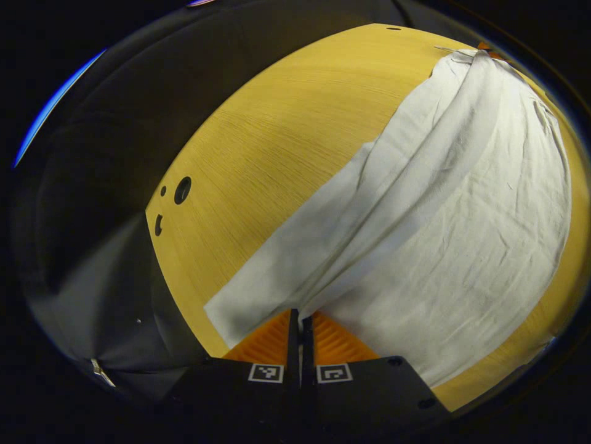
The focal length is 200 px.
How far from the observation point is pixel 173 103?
0.270m

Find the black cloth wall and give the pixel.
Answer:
[111, 142]

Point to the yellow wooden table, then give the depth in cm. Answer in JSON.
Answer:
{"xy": [277, 142], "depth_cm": 22.6}

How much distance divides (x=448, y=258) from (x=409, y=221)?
4.3 centimetres

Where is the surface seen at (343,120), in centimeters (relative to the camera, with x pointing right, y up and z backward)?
(5.2, 12.9, -18.8)

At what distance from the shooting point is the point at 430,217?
11.7cm

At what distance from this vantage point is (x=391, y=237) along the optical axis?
12.6cm

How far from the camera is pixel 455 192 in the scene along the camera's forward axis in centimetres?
11.0

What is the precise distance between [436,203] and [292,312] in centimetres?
13.9

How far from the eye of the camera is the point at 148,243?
1.374 feet

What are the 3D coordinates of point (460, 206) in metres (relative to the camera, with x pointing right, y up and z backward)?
(0.120, 0.013, -0.106)

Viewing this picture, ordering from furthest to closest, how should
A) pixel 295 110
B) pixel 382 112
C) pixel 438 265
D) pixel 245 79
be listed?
pixel 245 79 > pixel 295 110 > pixel 382 112 > pixel 438 265

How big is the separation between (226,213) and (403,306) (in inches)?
8.47

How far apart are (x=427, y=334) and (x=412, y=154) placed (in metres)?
0.161

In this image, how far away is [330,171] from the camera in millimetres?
177

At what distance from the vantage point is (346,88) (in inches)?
7.97

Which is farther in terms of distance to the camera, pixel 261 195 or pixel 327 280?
pixel 261 195

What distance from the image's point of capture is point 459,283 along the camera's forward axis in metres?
0.094

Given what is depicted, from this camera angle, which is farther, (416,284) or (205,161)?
(205,161)
